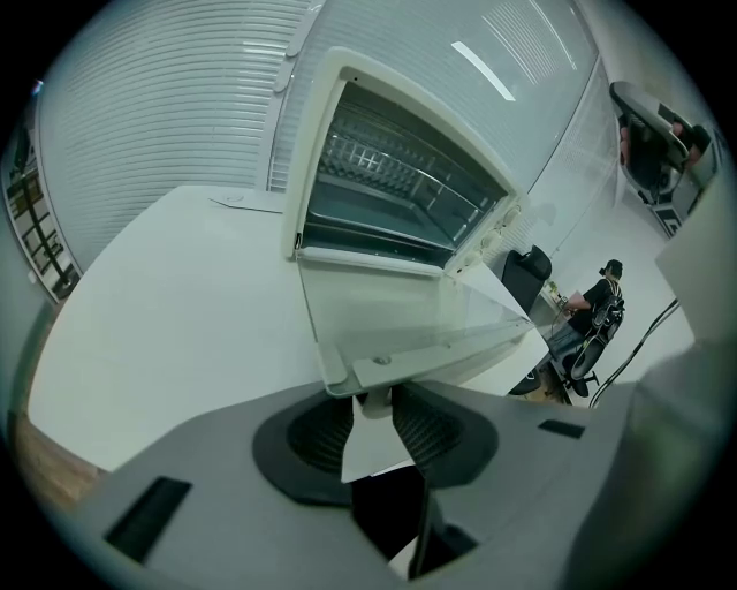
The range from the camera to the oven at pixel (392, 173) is 0.401 meters.
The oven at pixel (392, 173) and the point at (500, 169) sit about 0.281 meters from each other.
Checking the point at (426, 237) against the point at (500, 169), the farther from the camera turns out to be the point at (426, 237).
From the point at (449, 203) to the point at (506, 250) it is 0.893 meters.
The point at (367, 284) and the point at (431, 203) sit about 0.325 meters from each other.
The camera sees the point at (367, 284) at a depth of 0.259 meters.
